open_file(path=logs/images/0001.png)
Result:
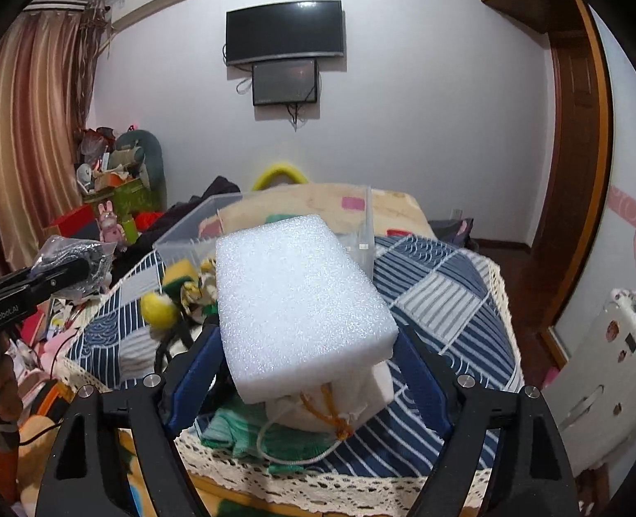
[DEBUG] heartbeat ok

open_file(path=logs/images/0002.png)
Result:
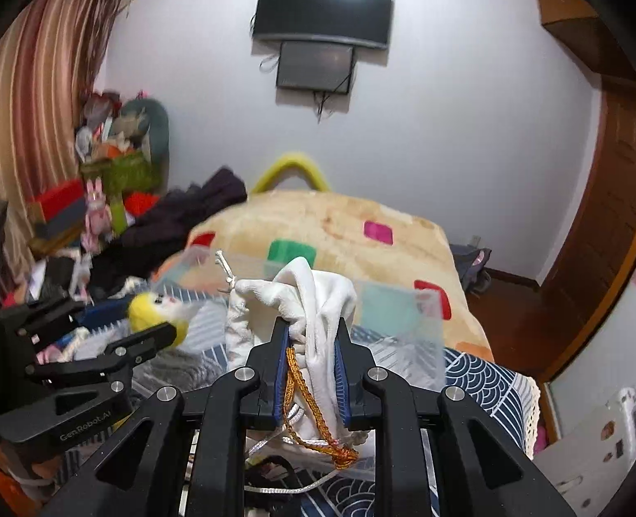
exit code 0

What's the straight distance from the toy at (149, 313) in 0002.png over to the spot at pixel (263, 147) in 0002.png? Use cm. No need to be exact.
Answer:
Taking depth into account, the toy at (149, 313) in 0002.png and the spot at pixel (263, 147) in 0002.png are 144 centimetres apart.
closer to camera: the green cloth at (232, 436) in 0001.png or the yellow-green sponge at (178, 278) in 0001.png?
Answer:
In the depth comparison of the green cloth at (232, 436) in 0001.png and the yellow-green sponge at (178, 278) in 0001.png, the closer one is the green cloth.
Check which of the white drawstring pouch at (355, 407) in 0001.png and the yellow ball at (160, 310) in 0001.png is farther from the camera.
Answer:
Given the white drawstring pouch at (355, 407) in 0001.png and the yellow ball at (160, 310) in 0001.png, the farther one from the lens is the yellow ball.
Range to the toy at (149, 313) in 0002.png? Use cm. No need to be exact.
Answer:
The distance between the lens and the toy at (149, 313) in 0002.png is 14 centimetres.
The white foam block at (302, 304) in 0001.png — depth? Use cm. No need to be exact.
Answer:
Seen from the camera, the white foam block at (302, 304) in 0001.png lies at a depth of 11 centimetres.
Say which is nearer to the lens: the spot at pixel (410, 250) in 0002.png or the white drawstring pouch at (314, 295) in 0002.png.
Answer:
Checking the spot at pixel (410, 250) in 0002.png against the white drawstring pouch at (314, 295) in 0002.png, the one with less depth is the white drawstring pouch at (314, 295) in 0002.png.
